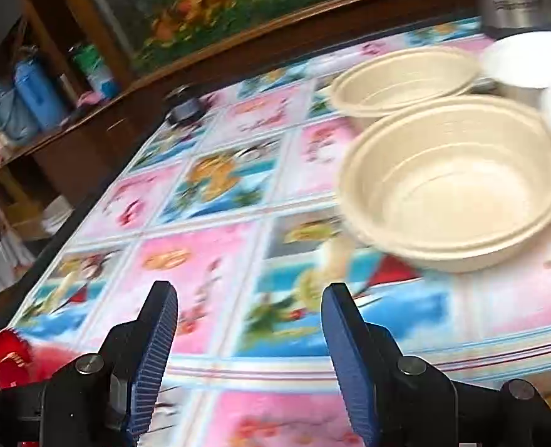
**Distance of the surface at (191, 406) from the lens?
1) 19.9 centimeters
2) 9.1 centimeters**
1

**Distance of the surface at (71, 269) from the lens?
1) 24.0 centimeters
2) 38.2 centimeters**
2

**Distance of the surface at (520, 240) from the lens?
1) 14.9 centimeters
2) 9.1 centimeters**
1

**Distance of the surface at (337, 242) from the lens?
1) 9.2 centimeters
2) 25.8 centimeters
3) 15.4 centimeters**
2

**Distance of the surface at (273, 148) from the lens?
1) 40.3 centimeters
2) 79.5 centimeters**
1

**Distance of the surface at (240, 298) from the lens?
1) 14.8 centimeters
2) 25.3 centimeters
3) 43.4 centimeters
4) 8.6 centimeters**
2

